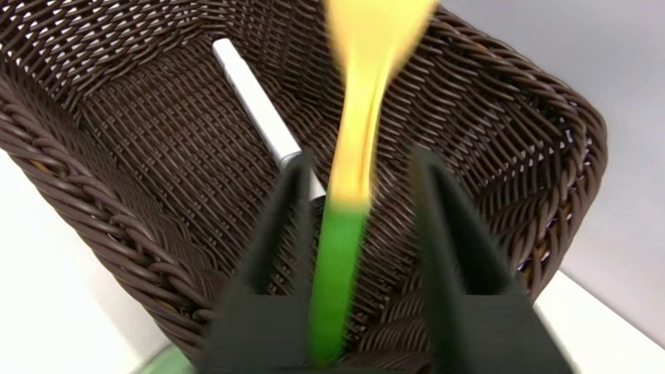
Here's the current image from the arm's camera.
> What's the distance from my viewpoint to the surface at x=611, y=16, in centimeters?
About 18.9 cm.
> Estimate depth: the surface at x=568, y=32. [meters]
About 0.205 m.
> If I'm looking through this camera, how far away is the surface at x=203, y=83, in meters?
About 0.304 m.
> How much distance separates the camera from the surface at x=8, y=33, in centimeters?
About 22.1 cm.
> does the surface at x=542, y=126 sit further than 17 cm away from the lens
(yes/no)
Yes.
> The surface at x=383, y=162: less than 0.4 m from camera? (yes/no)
Yes.
